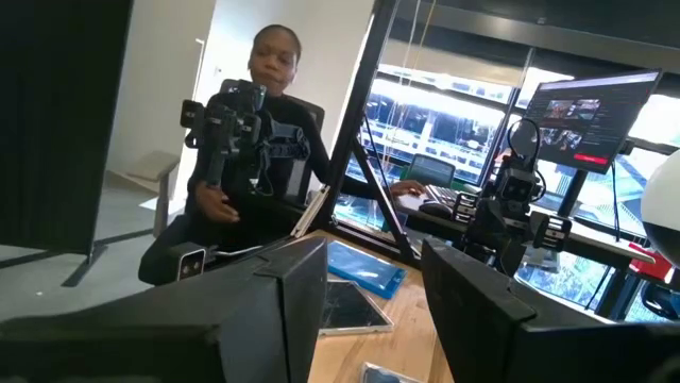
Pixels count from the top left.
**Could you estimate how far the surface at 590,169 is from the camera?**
1.04m.

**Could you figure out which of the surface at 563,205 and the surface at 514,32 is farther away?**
The surface at 514,32.

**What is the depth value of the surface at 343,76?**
2.40m.

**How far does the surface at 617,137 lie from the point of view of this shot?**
0.99m.

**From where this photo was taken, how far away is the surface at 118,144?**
2.68m.

